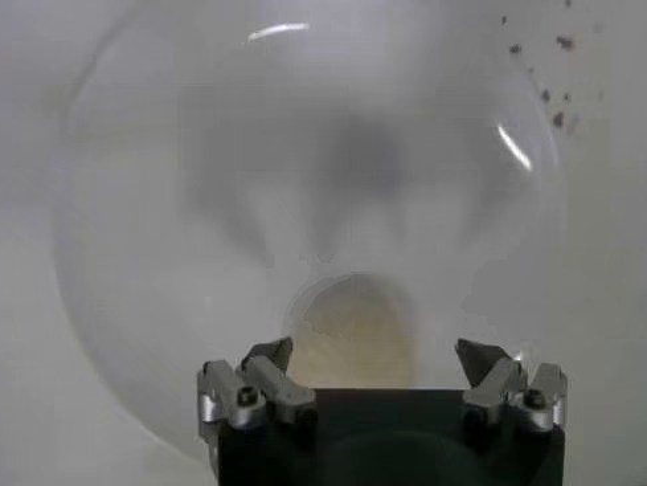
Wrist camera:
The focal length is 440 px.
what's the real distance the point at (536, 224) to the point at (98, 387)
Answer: about 12.0 inches
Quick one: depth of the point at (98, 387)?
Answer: about 10.8 inches
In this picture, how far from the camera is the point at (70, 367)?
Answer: about 10.7 inches
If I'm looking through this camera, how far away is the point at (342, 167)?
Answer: about 11.1 inches
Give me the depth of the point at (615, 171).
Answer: about 12.8 inches
